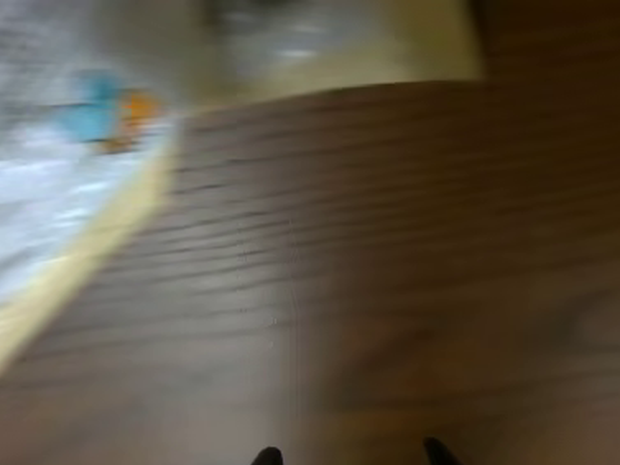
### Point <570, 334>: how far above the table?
About 0 mm

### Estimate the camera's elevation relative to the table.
About 137 mm

